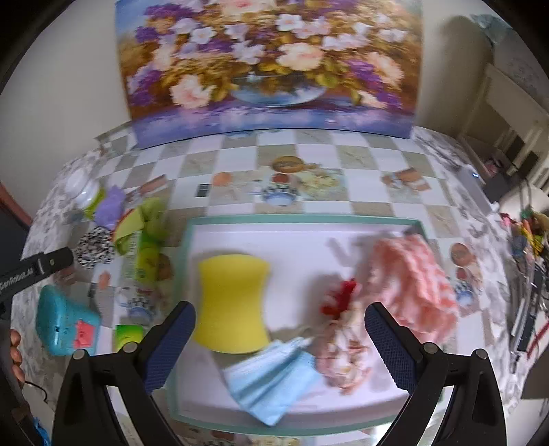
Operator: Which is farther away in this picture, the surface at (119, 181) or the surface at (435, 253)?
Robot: The surface at (119, 181).
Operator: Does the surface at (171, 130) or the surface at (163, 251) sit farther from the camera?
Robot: The surface at (171, 130).
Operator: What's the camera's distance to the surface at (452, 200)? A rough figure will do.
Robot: Approx. 28cm.
